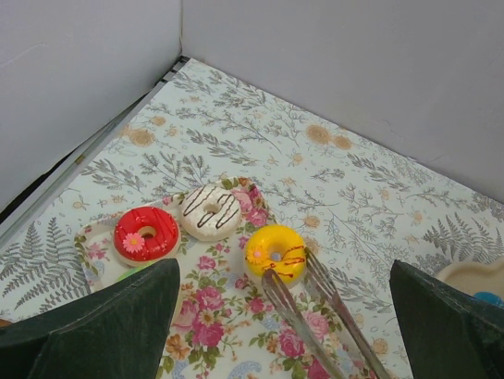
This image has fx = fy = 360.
### Between the red donut near (146, 235) and the yellow donut near (270, 241), which would min() with key set to pixel x return, the red donut near (146, 235) or the yellow donut near (270, 241)?
The red donut.

### Turning the photo upside down by flipping it top to bottom, on which side would the red donut near (146, 235) appear, left or right?
Left.

